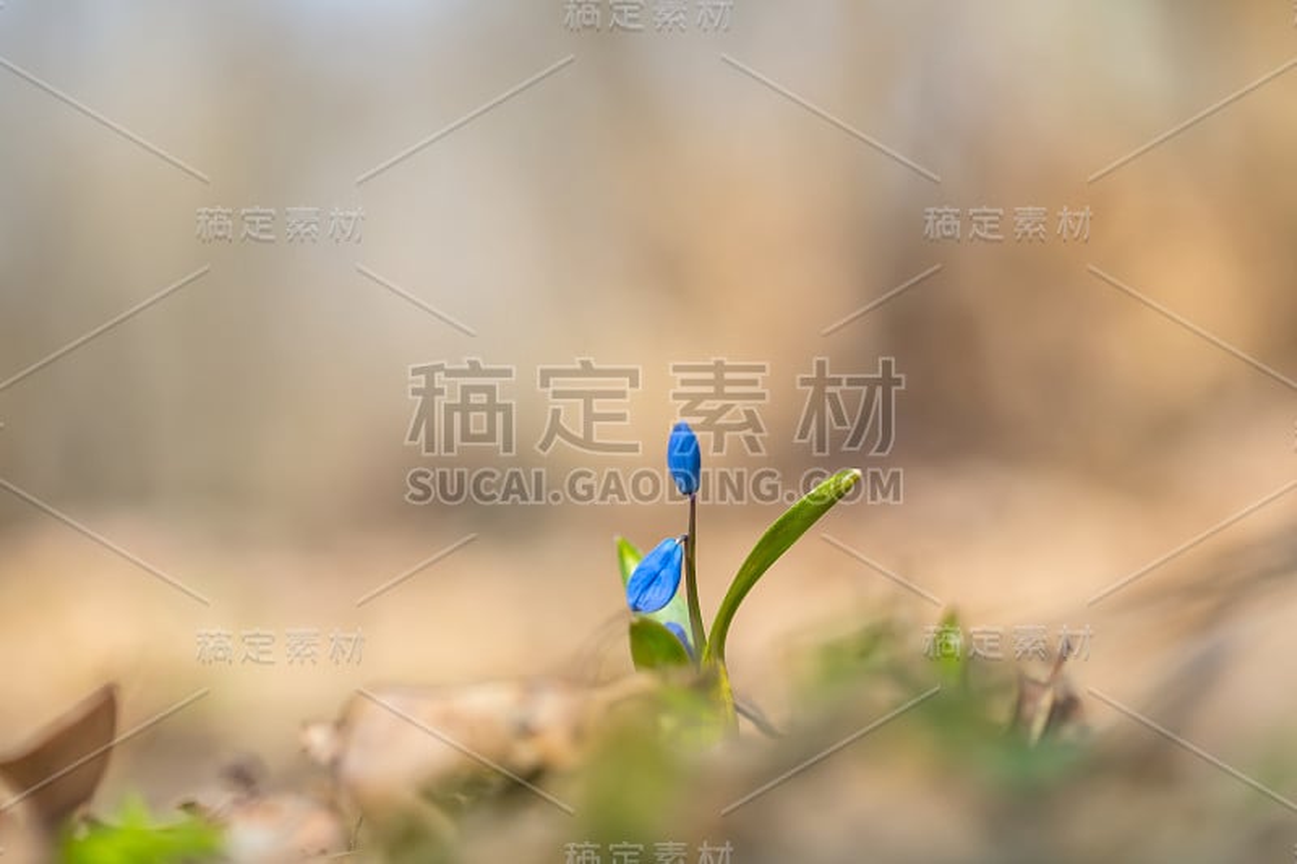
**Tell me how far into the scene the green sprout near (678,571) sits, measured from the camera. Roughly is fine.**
approximately 20 centimetres

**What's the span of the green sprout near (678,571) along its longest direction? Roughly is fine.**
approximately 5 centimetres

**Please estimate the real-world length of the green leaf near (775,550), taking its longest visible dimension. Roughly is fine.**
approximately 4 centimetres

